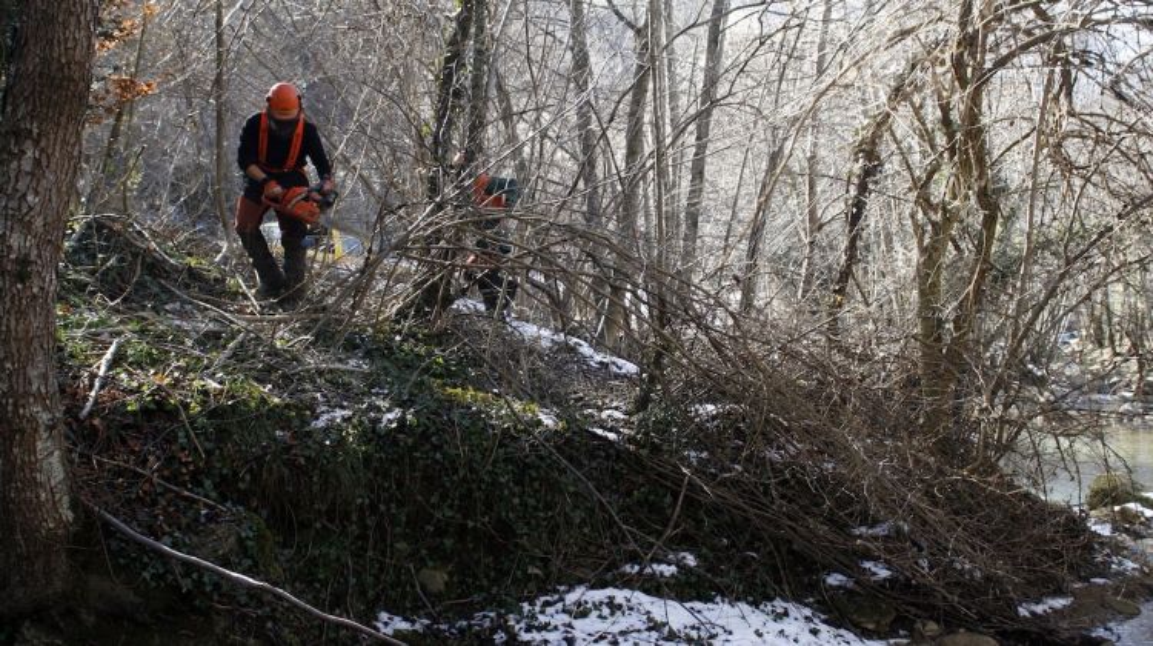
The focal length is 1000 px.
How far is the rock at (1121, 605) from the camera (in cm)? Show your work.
Edges: (1105, 603), (1140, 611)
True size ≈ 30.0 cm
Size in pixels = sqrt((1140 - 1105)^2 + (611 - 603)^2) = 36 px
Depth = focal length * true size / size in pixels = 1000 * 30.0 / 36 = 833.3 cm
